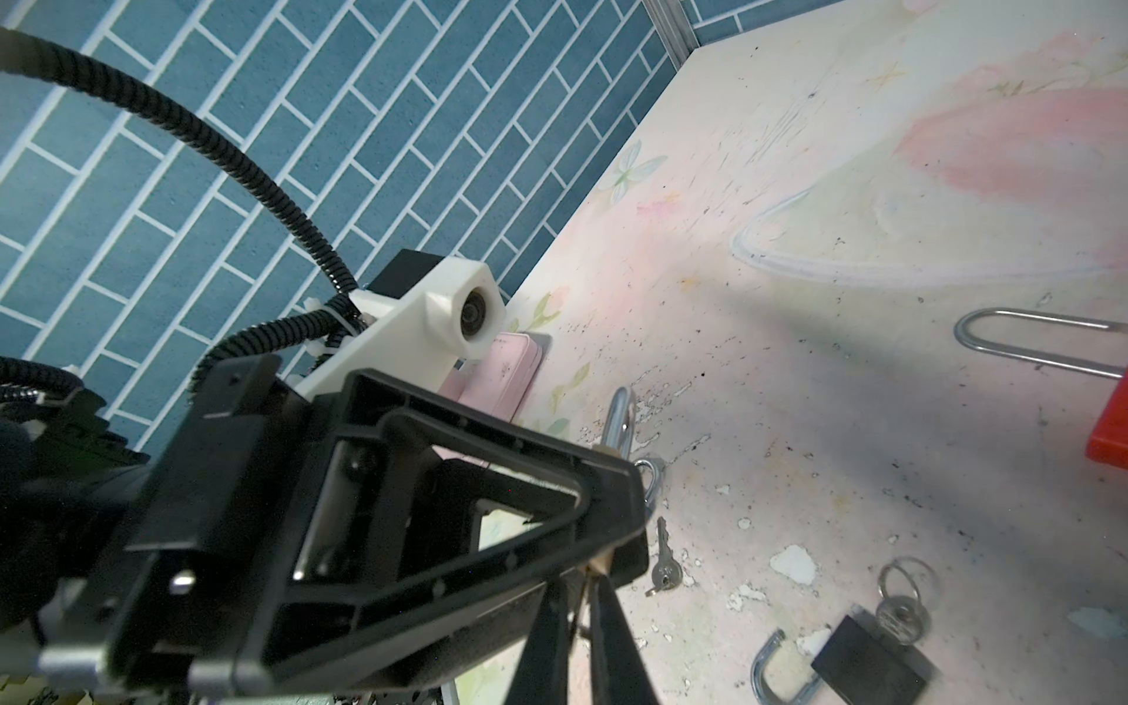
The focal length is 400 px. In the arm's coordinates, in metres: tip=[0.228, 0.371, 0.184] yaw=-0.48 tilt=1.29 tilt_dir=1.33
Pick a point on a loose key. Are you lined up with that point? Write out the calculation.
Loose key: pixel (665, 565)
Going straight down, the gripper lands at: (569, 596)
Gap right in the picture ≈ -0.056 m (measured in the arm's xy plane; from this camera angle, the point appears right of the landing spot)
Gap up in the picture ≈ 0.059 m
Picture right, in the arm's axes = (cos(yaw), sin(yaw)) = (cos(-0.48), sin(-0.48)) = (0.887, -0.462)
Picture up, in the arm's axes = (-sin(yaw), cos(yaw)) = (0.462, 0.887)
Move = gap right × picture right + gap up × picture up = -0.056 × (0.887, -0.462) + 0.059 × (0.462, 0.887) = (-0.022, 0.078) m
Target = tip + move = (0.228, 0.371) + (-0.022, 0.078) = (0.206, 0.449) m
Length of the move = √((-0.022)² + 0.078²) = 0.081 m
Lined up (within 0.02 m)? 0.081 ≥ 0.02, so no
